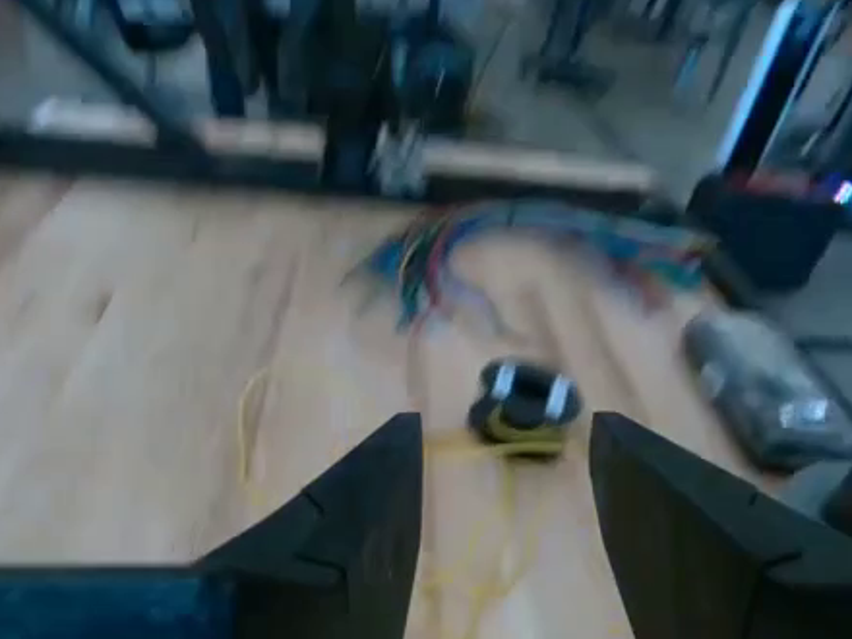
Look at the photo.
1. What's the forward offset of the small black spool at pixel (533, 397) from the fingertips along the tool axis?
The remaining forward travel before the fingers are even with the small black spool at pixel (533, 397) is 261 mm.
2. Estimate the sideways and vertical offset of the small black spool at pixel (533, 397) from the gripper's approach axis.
To center the small black spool at pixel (533, 397) on the tool axis, the gripper moves 41 mm to the right and 119 mm down.
